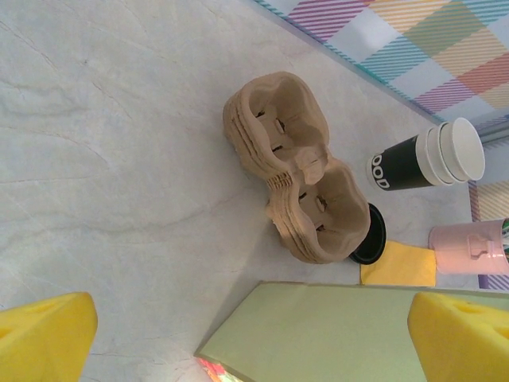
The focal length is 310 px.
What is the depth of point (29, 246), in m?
0.257
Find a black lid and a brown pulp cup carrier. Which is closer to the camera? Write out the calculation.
Black lid: pixel (368, 252), depth ~ 45.4 cm
Brown pulp cup carrier: pixel (276, 127), depth ~ 37.6 cm
Depths: 37.6 < 45.4
Closer: brown pulp cup carrier
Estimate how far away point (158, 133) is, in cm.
33.8
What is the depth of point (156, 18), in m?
0.364
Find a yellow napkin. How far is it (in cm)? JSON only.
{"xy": [403, 264], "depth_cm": 51.7}
